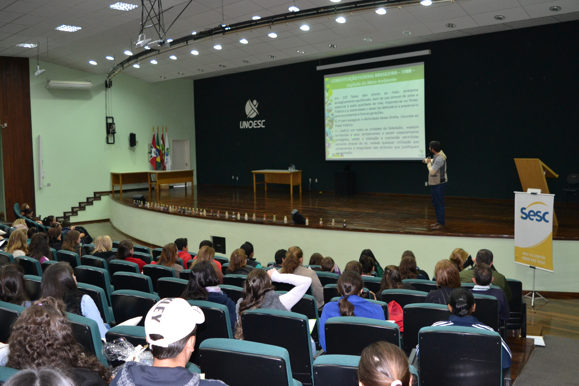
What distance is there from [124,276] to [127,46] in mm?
9089

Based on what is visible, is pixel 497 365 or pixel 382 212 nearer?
pixel 497 365

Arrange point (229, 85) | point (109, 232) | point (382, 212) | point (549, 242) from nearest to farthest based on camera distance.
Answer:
point (549, 242)
point (382, 212)
point (109, 232)
point (229, 85)

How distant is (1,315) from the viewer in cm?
272

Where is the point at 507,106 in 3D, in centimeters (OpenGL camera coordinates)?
(501, 199, -1082)

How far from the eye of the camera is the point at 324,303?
430cm

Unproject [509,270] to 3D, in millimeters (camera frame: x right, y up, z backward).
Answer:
(3212, -1129, -6901)

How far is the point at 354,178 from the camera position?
539 inches

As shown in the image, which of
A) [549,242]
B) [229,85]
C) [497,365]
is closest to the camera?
[497,365]

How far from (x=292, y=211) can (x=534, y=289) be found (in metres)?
4.11

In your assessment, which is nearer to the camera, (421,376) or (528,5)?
(421,376)

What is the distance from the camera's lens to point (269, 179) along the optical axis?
1465 cm

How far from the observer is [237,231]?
9.29 metres

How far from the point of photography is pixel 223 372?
2.04 m

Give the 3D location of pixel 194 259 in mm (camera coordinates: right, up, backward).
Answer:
(-1032, -720, -5201)

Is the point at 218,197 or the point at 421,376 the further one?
the point at 218,197

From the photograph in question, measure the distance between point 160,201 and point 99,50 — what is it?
4.17 metres

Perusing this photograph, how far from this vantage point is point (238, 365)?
2009 mm

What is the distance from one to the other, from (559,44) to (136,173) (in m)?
12.4

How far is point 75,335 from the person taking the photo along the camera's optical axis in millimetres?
2402

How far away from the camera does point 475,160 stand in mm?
11454

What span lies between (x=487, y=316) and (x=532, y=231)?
3.41 metres

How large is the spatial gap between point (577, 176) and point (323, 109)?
23.1 feet
